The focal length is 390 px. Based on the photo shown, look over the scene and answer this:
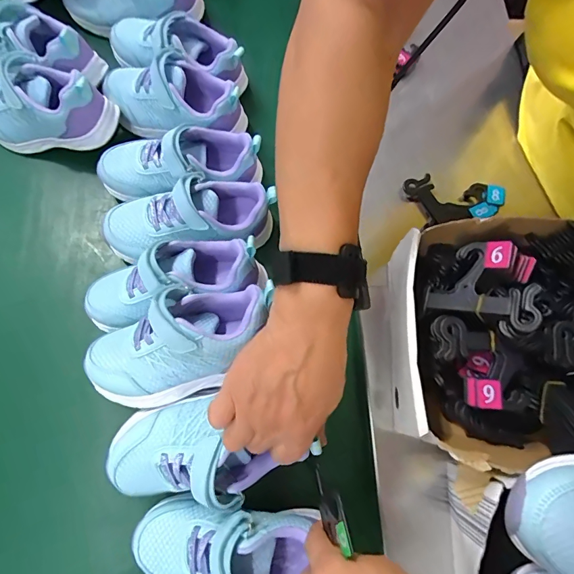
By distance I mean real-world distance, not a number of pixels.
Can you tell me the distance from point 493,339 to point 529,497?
12.5cm

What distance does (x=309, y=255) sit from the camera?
0.832ft

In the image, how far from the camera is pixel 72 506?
1.431 ft

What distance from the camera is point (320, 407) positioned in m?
0.268

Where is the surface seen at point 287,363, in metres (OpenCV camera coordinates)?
(0.000, 0.052, 0.262)

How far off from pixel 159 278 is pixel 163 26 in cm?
31.1

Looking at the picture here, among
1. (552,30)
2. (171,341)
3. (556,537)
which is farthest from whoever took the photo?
(171,341)

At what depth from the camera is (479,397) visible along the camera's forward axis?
1.049ft

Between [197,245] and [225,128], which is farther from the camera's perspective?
[225,128]

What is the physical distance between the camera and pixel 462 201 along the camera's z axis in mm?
446

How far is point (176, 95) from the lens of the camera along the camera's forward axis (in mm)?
415

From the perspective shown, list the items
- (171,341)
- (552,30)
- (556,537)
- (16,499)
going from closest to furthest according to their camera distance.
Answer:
1. (552,30)
2. (556,537)
3. (171,341)
4. (16,499)

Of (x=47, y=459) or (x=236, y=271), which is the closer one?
(x=236, y=271)

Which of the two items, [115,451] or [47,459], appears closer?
[115,451]

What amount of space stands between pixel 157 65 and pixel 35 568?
1.857ft

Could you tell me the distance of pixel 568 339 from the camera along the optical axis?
1.045 feet

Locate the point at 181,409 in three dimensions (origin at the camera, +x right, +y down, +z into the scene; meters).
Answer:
(-0.090, 0.103, 0.321)

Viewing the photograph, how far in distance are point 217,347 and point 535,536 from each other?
23.0 cm

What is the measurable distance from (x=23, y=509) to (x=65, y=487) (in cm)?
4.5

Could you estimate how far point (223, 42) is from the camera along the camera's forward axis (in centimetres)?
45.0

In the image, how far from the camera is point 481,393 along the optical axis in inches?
12.61

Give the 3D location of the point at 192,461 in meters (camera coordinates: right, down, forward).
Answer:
(-0.074, 0.135, 0.296)

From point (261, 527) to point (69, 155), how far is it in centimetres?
44.5
